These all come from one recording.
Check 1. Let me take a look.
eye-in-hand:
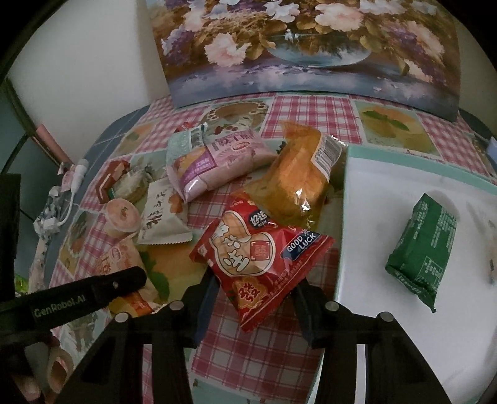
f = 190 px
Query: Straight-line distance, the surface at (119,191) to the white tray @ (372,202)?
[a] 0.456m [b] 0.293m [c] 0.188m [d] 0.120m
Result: b
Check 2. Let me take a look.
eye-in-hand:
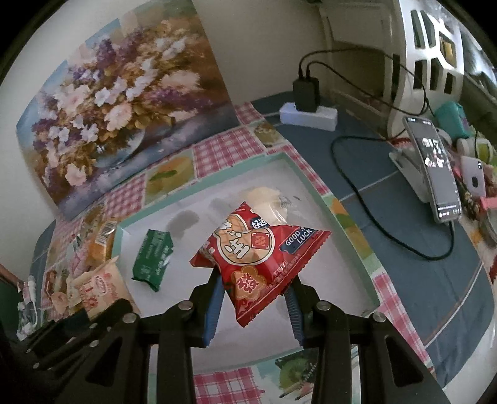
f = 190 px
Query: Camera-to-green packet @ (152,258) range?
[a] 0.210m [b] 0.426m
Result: a
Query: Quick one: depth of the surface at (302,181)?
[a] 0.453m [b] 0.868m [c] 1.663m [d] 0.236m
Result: d
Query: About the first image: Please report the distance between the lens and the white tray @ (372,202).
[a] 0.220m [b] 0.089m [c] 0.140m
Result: c
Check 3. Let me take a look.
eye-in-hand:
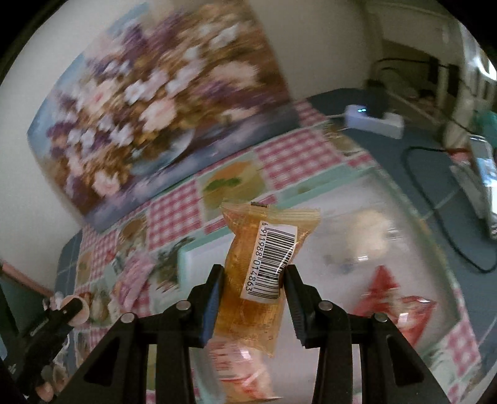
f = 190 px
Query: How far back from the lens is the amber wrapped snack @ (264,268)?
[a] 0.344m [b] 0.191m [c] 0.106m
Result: c
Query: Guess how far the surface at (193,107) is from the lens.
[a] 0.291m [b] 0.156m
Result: a
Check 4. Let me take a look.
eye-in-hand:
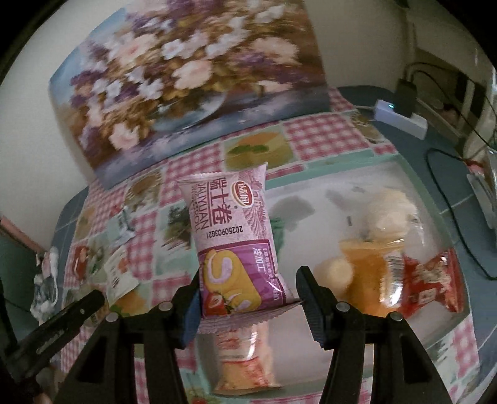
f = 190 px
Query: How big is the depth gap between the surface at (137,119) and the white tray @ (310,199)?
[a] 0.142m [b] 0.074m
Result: b
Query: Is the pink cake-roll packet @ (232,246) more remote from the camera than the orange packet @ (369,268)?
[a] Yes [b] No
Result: b
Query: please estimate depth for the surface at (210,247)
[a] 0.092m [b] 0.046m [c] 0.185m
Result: a
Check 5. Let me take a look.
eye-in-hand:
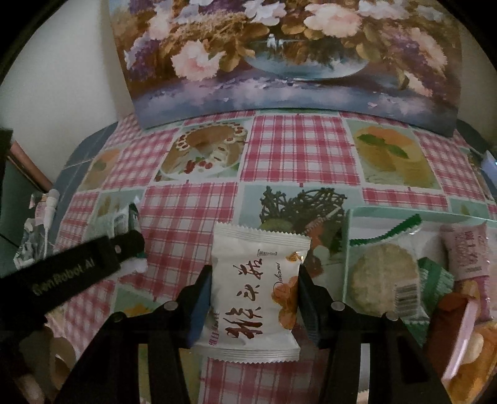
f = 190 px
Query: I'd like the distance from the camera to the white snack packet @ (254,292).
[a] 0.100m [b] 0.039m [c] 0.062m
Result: a
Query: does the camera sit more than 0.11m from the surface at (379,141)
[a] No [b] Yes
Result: b
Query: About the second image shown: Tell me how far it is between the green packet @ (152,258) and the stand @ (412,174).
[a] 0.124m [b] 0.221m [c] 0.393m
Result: c
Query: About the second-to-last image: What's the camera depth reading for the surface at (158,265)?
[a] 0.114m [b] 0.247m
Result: b
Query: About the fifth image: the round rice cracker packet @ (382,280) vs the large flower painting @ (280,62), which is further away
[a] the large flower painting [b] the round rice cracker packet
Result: a
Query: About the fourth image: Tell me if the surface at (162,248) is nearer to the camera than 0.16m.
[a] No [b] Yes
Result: a
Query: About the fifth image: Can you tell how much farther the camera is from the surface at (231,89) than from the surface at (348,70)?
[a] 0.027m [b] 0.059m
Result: b
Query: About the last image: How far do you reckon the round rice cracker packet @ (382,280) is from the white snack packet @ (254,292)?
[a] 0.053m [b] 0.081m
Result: b
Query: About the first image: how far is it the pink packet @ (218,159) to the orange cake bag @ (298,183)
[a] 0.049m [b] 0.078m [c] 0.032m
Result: b
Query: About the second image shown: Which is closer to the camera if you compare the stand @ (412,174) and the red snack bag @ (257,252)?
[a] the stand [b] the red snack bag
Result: b
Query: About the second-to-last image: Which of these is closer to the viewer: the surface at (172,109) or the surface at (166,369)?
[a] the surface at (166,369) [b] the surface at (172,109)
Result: a
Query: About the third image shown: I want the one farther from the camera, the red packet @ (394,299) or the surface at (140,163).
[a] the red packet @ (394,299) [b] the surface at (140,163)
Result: b
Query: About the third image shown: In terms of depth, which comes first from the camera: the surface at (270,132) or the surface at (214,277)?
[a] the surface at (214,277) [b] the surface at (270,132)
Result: a
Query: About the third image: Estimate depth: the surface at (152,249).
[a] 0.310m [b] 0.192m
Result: a
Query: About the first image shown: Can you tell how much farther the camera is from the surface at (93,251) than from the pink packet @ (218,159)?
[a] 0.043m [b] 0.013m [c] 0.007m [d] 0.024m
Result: a
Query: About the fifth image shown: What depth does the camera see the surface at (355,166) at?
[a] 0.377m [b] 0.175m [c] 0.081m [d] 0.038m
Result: b
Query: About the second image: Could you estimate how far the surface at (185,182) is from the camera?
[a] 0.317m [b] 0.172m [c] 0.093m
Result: a
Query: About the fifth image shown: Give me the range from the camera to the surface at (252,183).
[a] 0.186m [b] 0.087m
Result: a
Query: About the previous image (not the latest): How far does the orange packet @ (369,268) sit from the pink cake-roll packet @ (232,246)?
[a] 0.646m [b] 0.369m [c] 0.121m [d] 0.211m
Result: c
